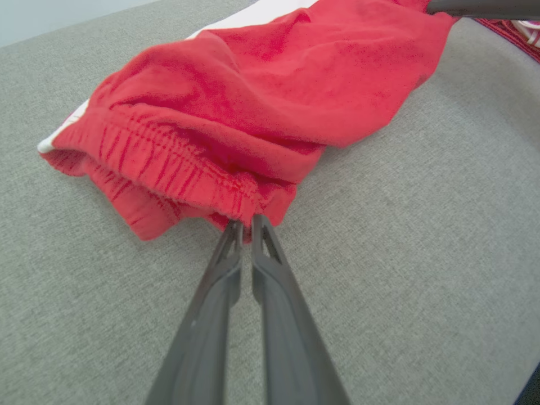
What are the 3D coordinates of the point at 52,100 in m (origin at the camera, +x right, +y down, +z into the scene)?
(-0.151, -0.071, 0.172)

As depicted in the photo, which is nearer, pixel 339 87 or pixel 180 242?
pixel 180 242

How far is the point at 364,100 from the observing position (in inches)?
7.50

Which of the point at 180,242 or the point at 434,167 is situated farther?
the point at 434,167

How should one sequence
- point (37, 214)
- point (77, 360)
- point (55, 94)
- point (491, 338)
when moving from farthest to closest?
point (55, 94)
point (491, 338)
point (37, 214)
point (77, 360)

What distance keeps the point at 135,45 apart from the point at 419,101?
235 mm

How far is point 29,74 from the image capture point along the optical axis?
18.7 cm

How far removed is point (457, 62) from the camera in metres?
0.257

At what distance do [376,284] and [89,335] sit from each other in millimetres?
138

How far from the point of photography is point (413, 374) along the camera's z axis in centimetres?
13.5

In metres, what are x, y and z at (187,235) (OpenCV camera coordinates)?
(-0.042, 0.017, 0.138)

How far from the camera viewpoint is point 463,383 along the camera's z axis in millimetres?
139

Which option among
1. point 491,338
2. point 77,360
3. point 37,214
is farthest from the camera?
point 491,338

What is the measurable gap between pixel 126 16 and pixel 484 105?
33.3 cm

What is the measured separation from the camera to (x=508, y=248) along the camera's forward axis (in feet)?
0.585

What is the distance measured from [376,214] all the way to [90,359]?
0.524 ft

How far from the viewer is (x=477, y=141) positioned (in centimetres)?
21.2

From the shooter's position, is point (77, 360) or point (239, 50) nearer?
point (77, 360)

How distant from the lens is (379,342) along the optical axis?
5.38 inches

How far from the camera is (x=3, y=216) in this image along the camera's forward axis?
0.128 meters

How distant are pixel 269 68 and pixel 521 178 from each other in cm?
19.7

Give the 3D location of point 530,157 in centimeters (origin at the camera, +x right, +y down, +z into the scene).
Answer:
(19.9, -3.4, 21.9)

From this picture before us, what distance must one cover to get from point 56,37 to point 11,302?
0.237 m
